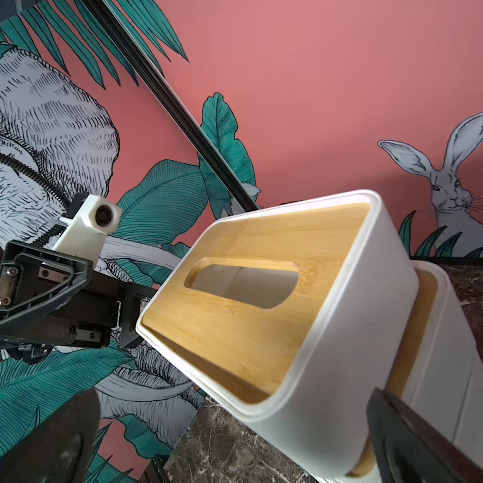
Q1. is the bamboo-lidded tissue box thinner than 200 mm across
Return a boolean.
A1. true

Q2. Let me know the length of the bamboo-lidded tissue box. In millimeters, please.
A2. 168

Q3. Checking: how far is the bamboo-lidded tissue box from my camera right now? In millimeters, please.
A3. 132

